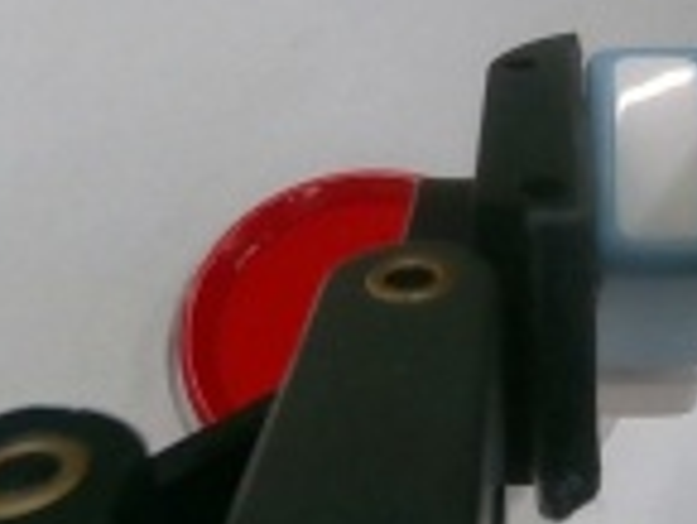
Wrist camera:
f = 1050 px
Query: how far past the small light-blue block @ (660, 213) is the spot at pixel (372, 88), depth-wise
(Unit: inches)
Result: about 7 inches
Query: How far is the small light-blue block @ (660, 213) located from the dish @ (276, 281), in inches?
Result: about 5 inches
Query: Depth reading at the dish @ (276, 281), in inches?
Result: about 9 inches
Query: Give the 3D distance separating the spot at pixel (372, 88) and the spot at pixel (632, 185). (Unit: inches)
Result: about 7 inches
Query: Depth to the spot at pixel (636, 189), please. (Unit: inches)
Result: about 4 inches
Query: Is the spot at pixel (632, 185) farther from the camera than the spot at pixel (88, 353), or is it the other way around?
Result: the spot at pixel (88, 353)
